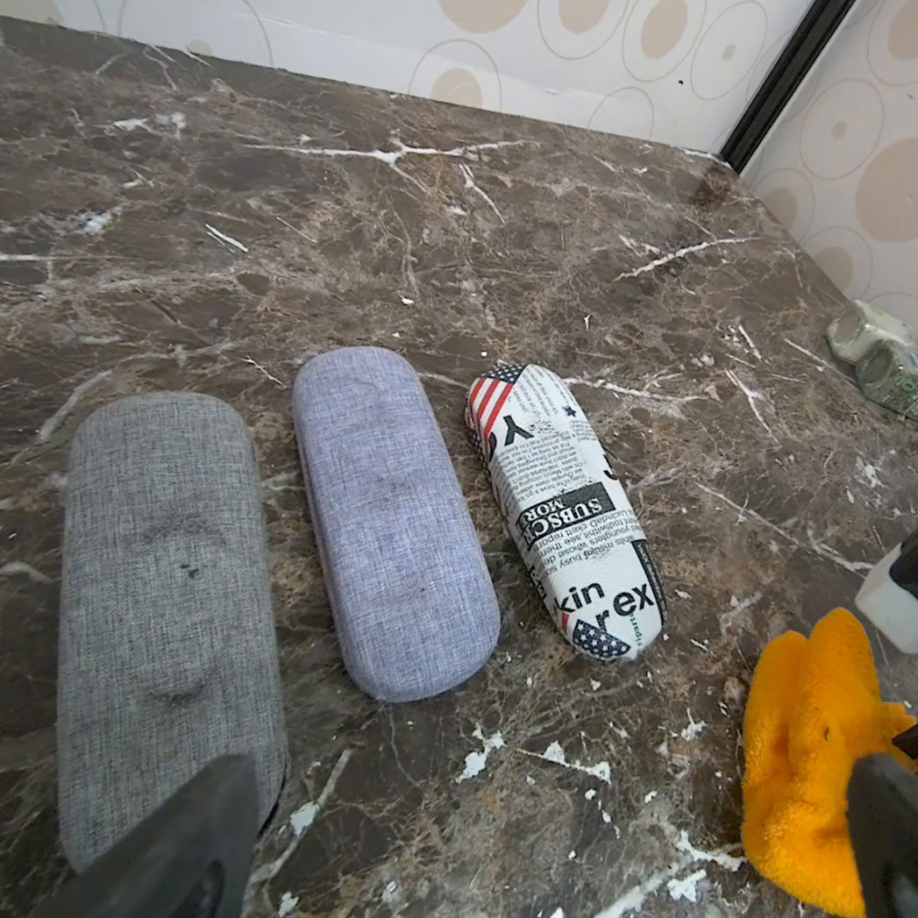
<question>The grey case at (411, 593) — how wide is it in reality? Roughly is fine.</question>
<answer>6 cm.</answer>
<question>Give me the longest visible dimension of the grey case at (411, 593). Roughly is fine.</question>
<answer>15 cm.</answer>
<question>how far away is the orange cloth at (821, 721) from the grey case at (411, 593)
Roughly is fine.</question>
<answer>19 cm.</answer>
